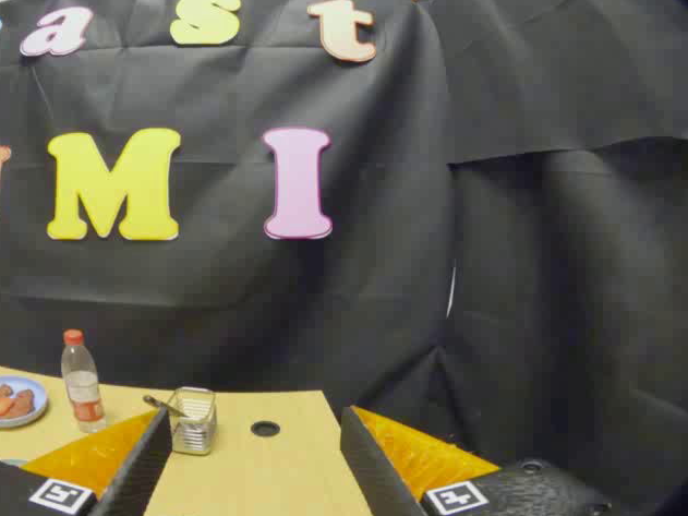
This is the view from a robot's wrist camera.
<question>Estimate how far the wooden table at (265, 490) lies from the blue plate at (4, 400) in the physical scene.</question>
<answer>A string stretched from the blue plate at (4, 400) to the wooden table at (265, 490) would measure 21.5 in.</answer>
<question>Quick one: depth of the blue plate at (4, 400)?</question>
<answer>The picture puts the blue plate at (4, 400) at a depth of 14.9 in.</answer>
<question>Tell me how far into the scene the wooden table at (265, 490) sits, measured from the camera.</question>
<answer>The distance from the camera to the wooden table at (265, 490) is 15.7 in.</answer>
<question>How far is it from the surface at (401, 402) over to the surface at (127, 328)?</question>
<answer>Measured point to point, the surface at (401, 402) and the surface at (127, 328) are 30.9 in apart.</answer>
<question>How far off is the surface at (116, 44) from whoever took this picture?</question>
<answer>From where the picture was taken, the surface at (116, 44) is about 24.7 in away.</answer>
